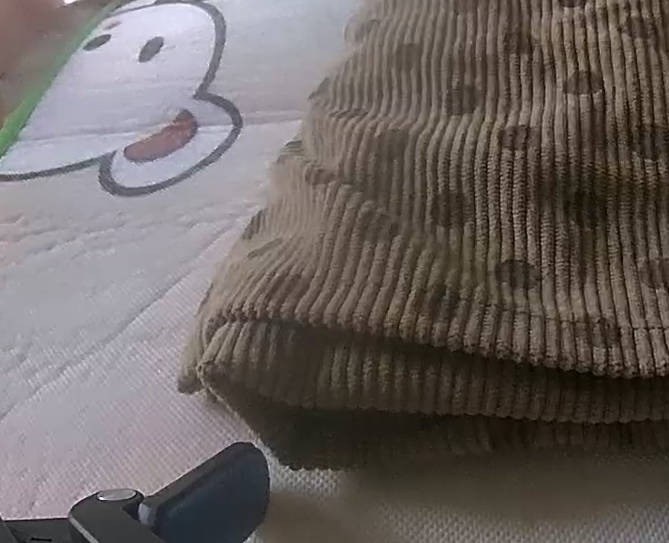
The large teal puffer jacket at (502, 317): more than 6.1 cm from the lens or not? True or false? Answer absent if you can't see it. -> absent
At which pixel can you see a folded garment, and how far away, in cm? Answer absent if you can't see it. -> (586, 192), 13.7 cm
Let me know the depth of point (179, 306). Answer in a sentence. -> The camera is separated from point (179, 306) by 20.2 cm.
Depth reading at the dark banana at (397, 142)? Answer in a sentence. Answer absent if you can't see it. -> absent
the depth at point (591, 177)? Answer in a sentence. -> Relative to the camera, point (591, 177) sits at a depth of 13.7 cm.
